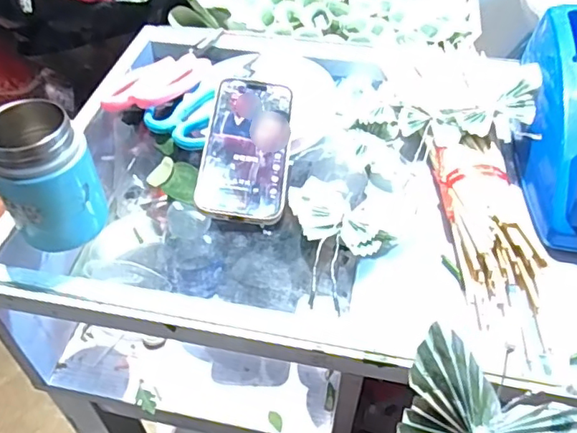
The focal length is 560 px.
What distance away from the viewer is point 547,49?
48.9cm

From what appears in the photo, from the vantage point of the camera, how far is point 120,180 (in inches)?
24.61

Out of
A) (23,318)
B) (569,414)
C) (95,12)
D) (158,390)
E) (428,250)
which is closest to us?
(569,414)

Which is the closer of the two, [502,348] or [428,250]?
[502,348]

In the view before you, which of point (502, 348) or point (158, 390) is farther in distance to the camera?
point (158, 390)

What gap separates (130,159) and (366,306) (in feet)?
1.145

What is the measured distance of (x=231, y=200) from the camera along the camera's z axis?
0.466m

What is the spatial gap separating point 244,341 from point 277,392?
15.8 cm

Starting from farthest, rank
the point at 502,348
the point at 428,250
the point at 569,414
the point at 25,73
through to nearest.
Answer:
the point at 25,73, the point at 428,250, the point at 502,348, the point at 569,414

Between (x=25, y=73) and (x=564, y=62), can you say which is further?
(x=25, y=73)

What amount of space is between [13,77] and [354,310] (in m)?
1.425

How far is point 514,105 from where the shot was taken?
0.474m

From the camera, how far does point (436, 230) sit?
0.455 metres

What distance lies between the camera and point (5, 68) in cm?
147.0

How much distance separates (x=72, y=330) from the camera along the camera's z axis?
578 mm

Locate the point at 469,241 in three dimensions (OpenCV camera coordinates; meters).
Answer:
(0.136, 0.019, 0.420)

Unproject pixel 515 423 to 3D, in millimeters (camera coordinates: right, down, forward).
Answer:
(107, 97, 265)

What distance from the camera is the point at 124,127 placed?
61.9 cm

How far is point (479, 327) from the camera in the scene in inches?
15.61

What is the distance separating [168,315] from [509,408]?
0.787 ft

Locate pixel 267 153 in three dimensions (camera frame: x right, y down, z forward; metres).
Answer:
(-0.018, -0.055, 0.481)

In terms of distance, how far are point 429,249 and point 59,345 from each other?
377 millimetres

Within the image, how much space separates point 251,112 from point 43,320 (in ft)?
0.900
